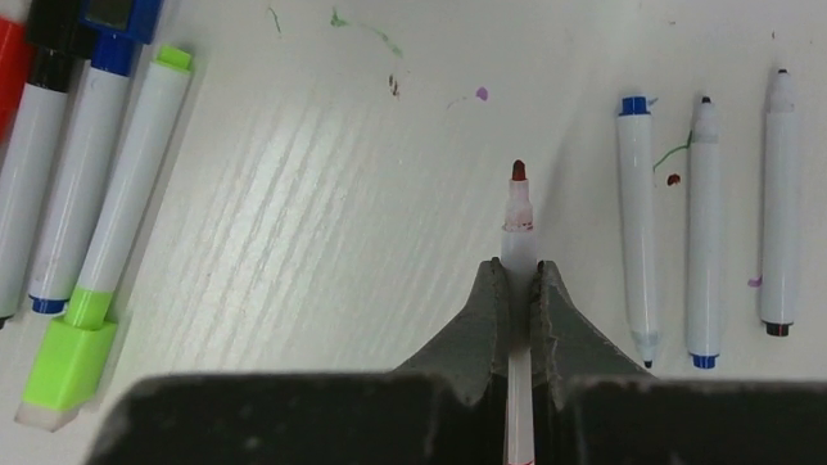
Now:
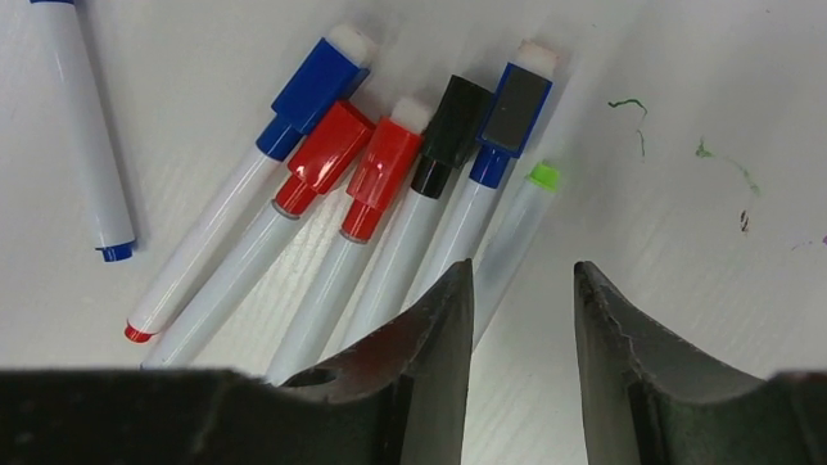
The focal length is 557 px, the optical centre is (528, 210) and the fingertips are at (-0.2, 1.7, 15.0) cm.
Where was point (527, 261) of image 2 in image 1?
[181, 149]
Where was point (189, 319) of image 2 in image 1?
out of view
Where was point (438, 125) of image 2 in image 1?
[38, 11]
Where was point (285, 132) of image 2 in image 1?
out of view
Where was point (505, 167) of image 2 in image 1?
[131, 53]
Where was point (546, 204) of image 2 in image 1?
[181, 86]
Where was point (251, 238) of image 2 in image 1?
out of view
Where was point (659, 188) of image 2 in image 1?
[302, 61]
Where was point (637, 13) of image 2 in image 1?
out of view
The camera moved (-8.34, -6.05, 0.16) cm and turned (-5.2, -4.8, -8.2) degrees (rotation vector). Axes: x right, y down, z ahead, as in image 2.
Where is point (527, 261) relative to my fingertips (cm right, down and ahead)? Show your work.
Same point in image 1: (181, 149)
Lens distortion: small
With the camera's turn undone = (181, 149) rotated by (5.2, 4.8, 8.2) degrees = (252, 57)
Parallax in x = 252 - 527 = -275 px
Pixels from centre = 252 - 528 = -276 px
Depth = (focal length * move right - pixels from centre * move ahead) / parallax = (557 * (-8.34) - (-276) * 0.16) / (-275) = (-4645.38 - (-44.16)) / (-275) = -4601.22 / (-275) = 16.7 cm
Right of the camera = (x - centre x) * depth / focal length = (527 - 528) * 16.7 / 557 = 0.0 cm
Down from the camera = (y - centre y) * depth / focal length = (261 - 210) * 16.7 / 557 = 1.5 cm
Offset = (right, down, depth) - fingertips = (0.0, 1.5, 16.7) - (-0.2, 1.7, 15.0) = (0.2, -0.2, 1.7) cm
Between the fingers? maybe
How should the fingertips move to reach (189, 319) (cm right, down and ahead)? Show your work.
Same point in image 1: out of view, so can't triangulate
Depth ≈ 16.2 cm
Right of the camera = (x - centre x) * depth / focal length = (189 - 528) * 16.2 / 557 = -9.9 cm
Down from the camera = (y - centre y) * depth / focal length = (319 - 210) * 16.2 / 557 = 3.2 cm
Offset = (right, down, depth) - fingertips = (-9.9, 3.2, 16.2) - (-0.2, 1.7, 15.0) = (-9.7, 1.5, 1.2) cm
Between the fingers? no
